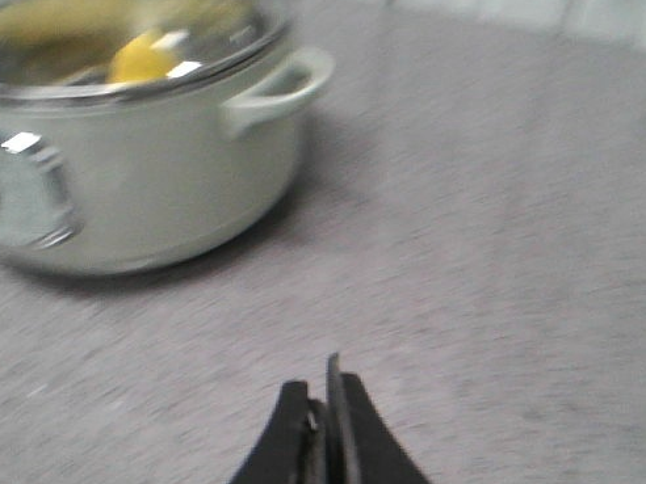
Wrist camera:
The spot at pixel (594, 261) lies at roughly 17.4 in from the camera.
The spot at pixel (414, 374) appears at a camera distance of 14.7 in.
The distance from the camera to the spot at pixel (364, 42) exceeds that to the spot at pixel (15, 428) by 13.4 in.
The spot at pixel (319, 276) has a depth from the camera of 17.0 in.
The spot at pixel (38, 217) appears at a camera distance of 14.2 in.
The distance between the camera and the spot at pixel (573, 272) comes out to 17.1 in.
